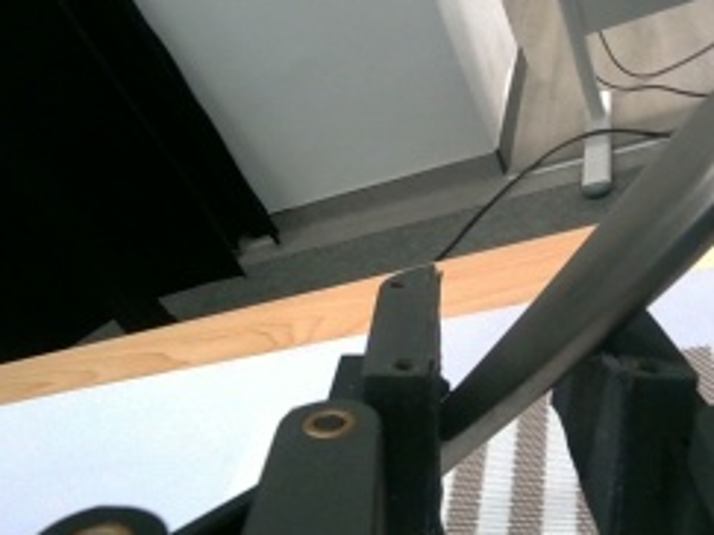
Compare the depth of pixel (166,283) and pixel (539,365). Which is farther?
Pixel (166,283).
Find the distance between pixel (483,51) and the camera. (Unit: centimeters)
185cm.
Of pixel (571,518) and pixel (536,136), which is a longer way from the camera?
Pixel (536,136).
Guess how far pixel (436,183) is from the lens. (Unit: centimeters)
186cm.
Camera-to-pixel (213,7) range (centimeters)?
174cm.
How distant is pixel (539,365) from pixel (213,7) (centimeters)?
184cm.
